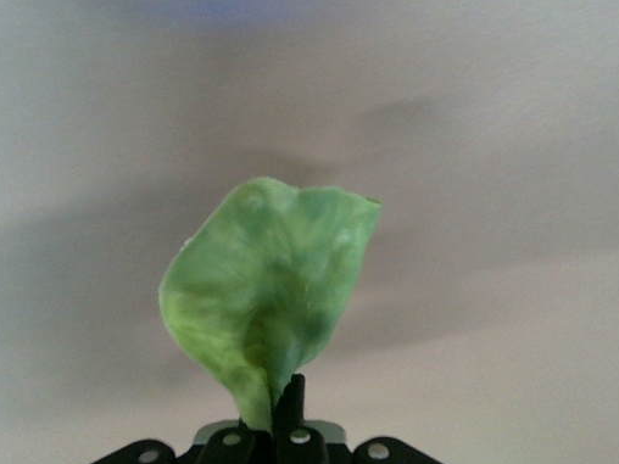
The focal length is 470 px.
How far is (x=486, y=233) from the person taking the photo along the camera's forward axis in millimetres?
194

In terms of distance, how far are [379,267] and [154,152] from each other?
104mm

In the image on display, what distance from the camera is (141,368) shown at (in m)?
0.251

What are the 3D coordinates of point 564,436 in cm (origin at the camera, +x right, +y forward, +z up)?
(15.1, 27.9, -12.1)

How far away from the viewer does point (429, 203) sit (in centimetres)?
18.6

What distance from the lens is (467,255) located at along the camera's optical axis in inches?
7.91

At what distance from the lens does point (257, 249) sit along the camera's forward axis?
0.143 meters

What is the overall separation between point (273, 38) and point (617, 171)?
5.34 inches

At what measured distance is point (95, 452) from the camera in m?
0.302

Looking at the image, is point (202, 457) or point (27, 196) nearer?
point (202, 457)

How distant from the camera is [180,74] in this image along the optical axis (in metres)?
0.159

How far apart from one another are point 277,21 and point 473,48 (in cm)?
6.4

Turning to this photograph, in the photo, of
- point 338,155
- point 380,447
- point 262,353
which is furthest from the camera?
point 338,155

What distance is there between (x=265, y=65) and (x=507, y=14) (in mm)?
78

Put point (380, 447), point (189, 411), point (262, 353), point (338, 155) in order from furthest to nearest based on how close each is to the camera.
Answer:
point (189, 411) → point (338, 155) → point (262, 353) → point (380, 447)

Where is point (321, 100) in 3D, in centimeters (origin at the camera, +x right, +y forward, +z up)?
(0.4, 16.3, 4.6)

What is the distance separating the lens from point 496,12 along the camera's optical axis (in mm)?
145

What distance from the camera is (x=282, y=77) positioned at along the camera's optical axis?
0.520ft

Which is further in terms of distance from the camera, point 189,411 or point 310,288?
point 189,411

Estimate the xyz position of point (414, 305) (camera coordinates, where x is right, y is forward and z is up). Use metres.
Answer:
(0.049, 0.219, -0.034)

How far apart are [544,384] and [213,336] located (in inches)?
7.74

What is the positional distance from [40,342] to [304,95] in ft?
0.622

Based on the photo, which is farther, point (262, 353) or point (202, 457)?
point (262, 353)
